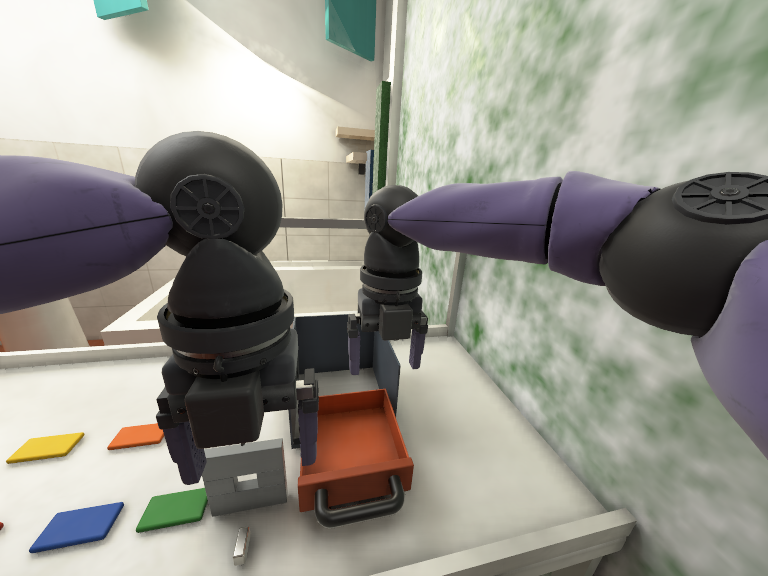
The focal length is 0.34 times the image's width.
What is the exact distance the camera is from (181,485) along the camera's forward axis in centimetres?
39.0

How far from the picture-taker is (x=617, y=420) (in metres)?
0.372

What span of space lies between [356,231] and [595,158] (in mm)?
1823

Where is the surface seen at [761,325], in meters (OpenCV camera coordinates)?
(0.138, 0.014, 0.104)

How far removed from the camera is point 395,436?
0.433 metres

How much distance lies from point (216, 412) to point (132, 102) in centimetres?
224.8

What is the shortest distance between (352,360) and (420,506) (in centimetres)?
22.8

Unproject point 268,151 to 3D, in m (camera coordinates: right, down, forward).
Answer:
(-0.740, -0.875, 1.818)

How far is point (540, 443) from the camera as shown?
0.487 m

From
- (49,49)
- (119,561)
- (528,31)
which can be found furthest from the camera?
(49,49)

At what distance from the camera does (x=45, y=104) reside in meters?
1.514

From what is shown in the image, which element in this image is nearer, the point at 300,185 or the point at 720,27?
the point at 720,27

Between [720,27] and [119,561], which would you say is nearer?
[720,27]

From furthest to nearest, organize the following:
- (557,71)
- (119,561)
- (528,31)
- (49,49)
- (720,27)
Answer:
(49,49)
(528,31)
(557,71)
(119,561)
(720,27)

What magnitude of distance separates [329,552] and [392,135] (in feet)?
4.492

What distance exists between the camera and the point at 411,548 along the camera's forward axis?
0.337 m

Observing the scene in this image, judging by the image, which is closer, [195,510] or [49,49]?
[195,510]

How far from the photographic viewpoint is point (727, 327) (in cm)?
11.8

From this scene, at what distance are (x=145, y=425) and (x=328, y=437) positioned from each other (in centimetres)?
30.8

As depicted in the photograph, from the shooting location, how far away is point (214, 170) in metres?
0.119

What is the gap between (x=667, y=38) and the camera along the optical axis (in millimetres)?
308

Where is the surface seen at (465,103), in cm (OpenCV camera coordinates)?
(20.6, -46.5, 71.6)

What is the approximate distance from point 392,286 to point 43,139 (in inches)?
95.02
